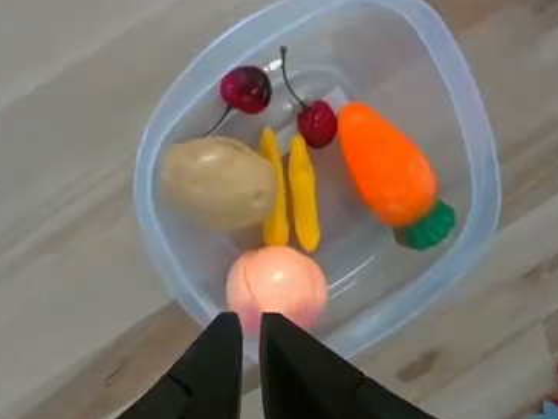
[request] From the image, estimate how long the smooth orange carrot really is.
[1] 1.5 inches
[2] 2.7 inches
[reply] 2
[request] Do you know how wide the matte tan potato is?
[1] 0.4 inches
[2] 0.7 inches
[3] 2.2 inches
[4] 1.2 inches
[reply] 3
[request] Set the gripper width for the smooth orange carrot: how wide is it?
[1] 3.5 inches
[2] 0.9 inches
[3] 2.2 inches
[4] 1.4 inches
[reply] 4
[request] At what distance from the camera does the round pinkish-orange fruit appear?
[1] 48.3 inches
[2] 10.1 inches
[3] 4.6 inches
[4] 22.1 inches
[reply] 2
